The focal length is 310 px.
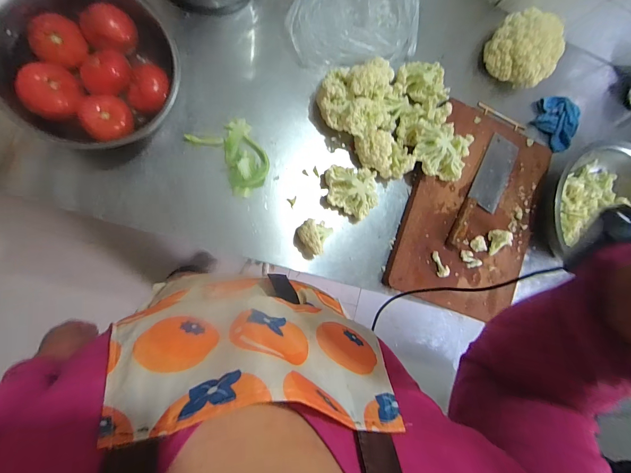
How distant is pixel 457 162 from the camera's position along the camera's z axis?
0.705 meters

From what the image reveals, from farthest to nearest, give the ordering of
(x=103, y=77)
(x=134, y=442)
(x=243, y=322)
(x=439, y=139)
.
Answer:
(x=439, y=139)
(x=103, y=77)
(x=243, y=322)
(x=134, y=442)

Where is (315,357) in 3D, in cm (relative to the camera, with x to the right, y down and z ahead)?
(0.0, 11.0, 28.6)

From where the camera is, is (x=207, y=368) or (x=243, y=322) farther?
(x=243, y=322)

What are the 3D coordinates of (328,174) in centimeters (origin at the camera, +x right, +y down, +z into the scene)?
(2.8, -13.1, 66.2)

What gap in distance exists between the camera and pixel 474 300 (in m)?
0.738

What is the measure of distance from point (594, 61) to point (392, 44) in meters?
0.662

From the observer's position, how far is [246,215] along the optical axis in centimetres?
65.2

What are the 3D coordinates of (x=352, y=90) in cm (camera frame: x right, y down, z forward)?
(7.6, -30.4, 65.1)

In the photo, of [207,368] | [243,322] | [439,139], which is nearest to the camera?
[207,368]

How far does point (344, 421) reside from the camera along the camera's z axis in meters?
0.237

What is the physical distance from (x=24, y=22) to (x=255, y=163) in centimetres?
42.3

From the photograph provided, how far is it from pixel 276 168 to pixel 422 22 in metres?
0.613

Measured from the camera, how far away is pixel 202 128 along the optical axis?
637mm

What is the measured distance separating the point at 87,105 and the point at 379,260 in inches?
25.31

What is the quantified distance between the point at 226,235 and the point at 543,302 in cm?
54.1

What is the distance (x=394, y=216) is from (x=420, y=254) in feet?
0.354

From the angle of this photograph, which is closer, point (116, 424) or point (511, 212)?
point (116, 424)

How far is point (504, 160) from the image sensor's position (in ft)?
2.503

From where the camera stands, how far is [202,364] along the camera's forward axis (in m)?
0.247

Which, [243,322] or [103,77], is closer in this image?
[243,322]

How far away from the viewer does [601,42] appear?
85.3 cm

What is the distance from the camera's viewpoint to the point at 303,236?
0.641m
